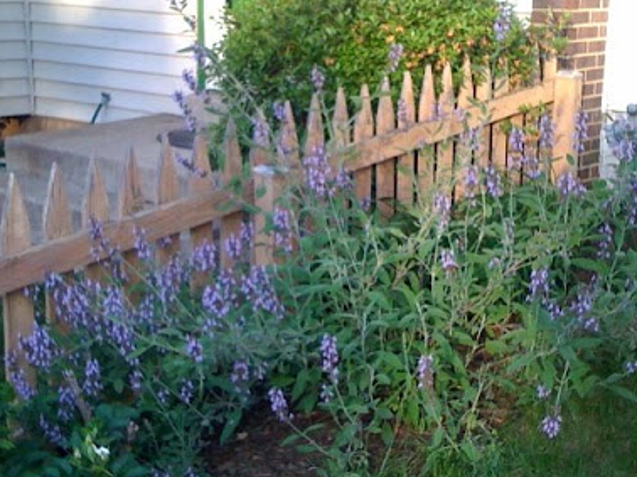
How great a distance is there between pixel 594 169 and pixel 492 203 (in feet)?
8.32

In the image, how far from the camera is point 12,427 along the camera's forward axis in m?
4.08

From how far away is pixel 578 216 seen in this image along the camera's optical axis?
14.5 feet

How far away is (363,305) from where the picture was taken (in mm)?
4038

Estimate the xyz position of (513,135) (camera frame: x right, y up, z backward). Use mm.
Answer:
(748, 395, -4731)

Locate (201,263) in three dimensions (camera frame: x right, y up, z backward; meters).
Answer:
(-0.39, -0.09, -4.16)

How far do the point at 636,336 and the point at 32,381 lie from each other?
2121 mm

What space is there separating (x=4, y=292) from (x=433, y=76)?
2.62m

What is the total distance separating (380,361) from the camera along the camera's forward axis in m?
3.96

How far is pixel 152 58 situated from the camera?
975cm

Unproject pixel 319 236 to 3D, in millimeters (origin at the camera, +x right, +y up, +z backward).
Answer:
(3, 6, -4248)

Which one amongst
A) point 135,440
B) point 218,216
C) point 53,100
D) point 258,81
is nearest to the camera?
point 135,440

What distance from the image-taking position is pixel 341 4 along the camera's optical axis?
232 inches

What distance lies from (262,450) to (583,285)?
139cm

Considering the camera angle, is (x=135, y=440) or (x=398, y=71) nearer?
(x=135, y=440)

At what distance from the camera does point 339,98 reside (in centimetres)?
488

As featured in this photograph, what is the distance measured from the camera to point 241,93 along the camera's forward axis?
219 inches

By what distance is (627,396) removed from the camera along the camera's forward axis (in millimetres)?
3979

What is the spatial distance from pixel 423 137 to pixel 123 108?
5.16 m

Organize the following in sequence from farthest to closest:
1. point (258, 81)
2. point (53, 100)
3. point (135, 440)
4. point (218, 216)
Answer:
point (53, 100) → point (258, 81) → point (218, 216) → point (135, 440)

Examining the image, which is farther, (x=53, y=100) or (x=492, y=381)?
(x=53, y=100)

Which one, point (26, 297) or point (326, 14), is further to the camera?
point (326, 14)

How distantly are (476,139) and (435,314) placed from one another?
3.14 ft
